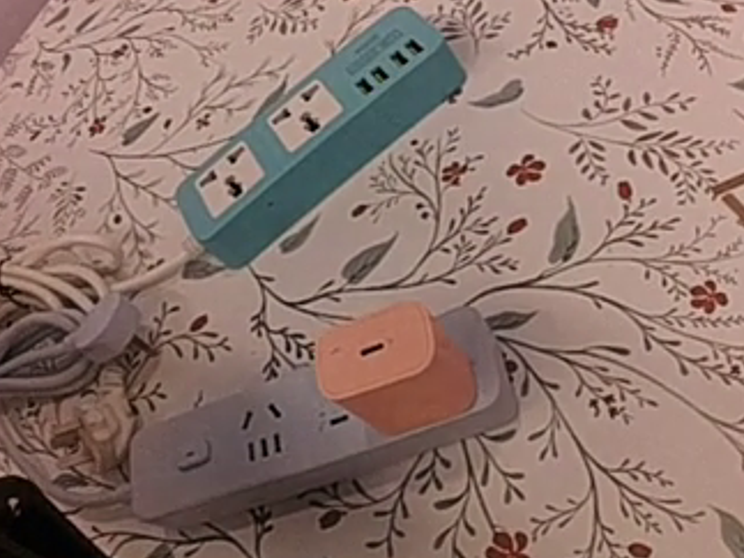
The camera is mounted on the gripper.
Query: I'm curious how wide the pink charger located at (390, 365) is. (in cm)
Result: For the pink charger located at (390, 365), the width is 4.6cm.
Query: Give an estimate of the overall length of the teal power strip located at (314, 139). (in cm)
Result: Measured end to end, the teal power strip located at (314, 139) is approximately 15.5cm.
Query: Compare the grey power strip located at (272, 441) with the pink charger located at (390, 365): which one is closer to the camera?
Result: Of the grey power strip located at (272, 441) and the pink charger located at (390, 365), nearest the camera position is the pink charger.
